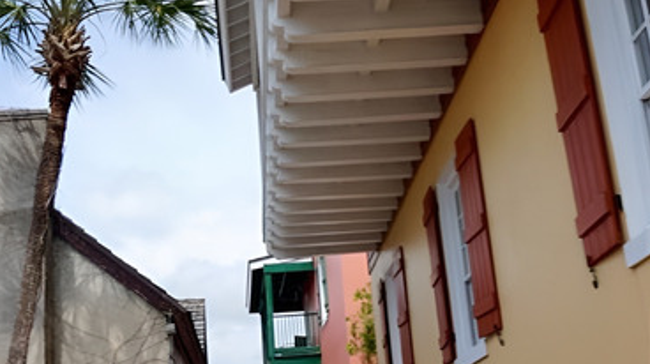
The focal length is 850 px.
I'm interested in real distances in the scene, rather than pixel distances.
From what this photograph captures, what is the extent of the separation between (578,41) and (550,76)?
46cm

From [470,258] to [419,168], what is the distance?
5.93ft

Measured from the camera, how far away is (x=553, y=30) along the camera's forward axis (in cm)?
428

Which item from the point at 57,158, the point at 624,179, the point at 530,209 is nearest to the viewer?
the point at 624,179

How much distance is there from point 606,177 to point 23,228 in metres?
10.1

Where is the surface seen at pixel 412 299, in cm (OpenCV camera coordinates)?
(83, 113, 820)

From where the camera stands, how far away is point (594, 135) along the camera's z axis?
3.90 meters

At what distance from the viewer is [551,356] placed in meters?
4.68

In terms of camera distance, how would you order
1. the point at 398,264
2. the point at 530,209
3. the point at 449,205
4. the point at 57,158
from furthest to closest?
1. the point at 57,158
2. the point at 398,264
3. the point at 449,205
4. the point at 530,209

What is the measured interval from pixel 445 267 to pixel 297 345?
14804 millimetres

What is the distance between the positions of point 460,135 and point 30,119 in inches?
336

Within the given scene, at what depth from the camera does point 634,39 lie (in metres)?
3.78

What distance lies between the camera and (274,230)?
371 inches

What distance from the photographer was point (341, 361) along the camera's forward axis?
14692 millimetres

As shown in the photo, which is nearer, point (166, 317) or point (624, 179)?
point (624, 179)

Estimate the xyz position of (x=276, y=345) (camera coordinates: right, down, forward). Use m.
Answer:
(-1.20, 4.02, 20.70)

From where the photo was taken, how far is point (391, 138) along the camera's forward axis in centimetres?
704

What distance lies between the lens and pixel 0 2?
10.7 m

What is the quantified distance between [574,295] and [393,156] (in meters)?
3.28

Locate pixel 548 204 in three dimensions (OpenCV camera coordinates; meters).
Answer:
(1.17, 0.12, 4.62)

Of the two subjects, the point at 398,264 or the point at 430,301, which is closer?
the point at 430,301

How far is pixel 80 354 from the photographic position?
11959mm

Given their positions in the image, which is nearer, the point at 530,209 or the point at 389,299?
the point at 530,209
